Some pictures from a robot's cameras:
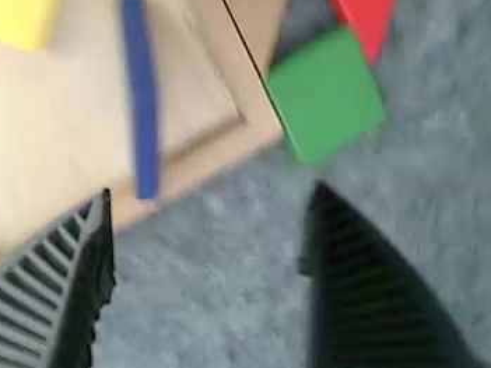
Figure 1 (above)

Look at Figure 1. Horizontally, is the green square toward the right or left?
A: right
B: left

A

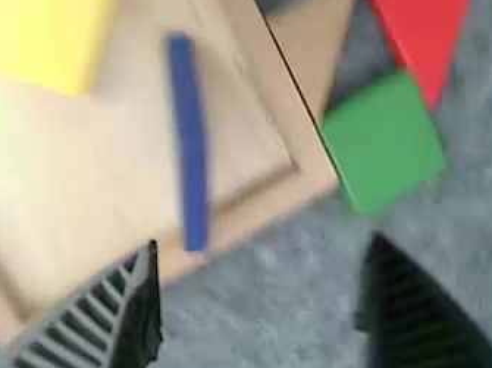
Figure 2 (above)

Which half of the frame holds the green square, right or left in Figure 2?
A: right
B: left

A

